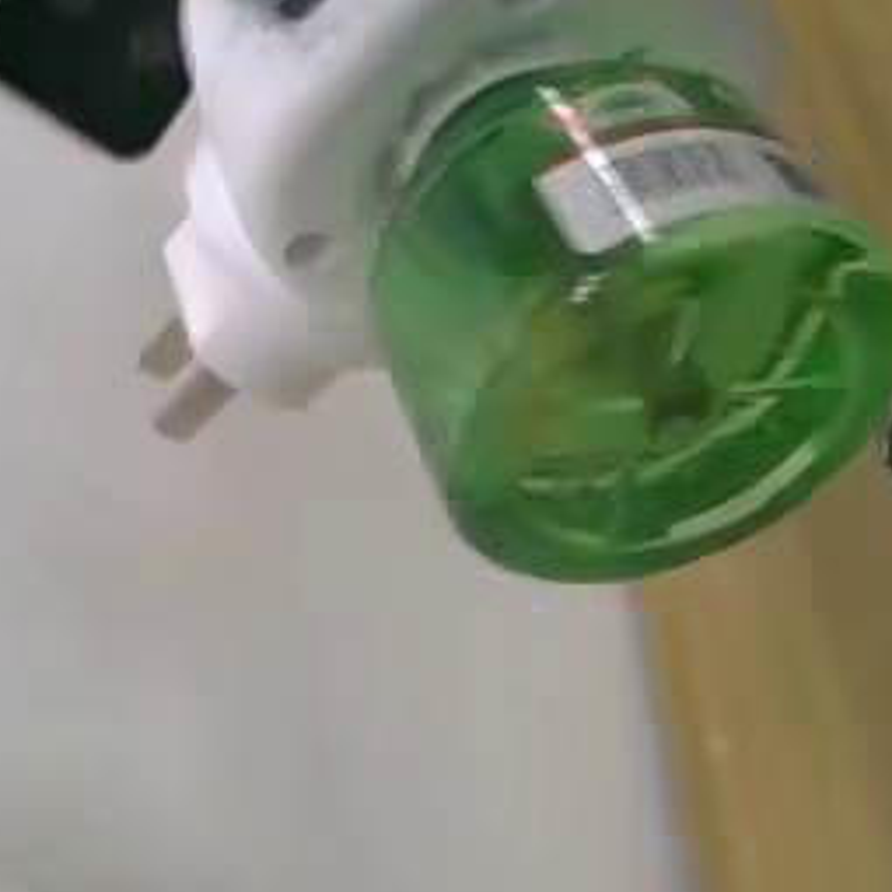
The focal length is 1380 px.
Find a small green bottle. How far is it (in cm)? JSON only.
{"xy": [638, 323], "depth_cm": 10.7}
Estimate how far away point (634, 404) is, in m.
0.11
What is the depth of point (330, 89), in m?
0.12
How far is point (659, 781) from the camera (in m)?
0.38
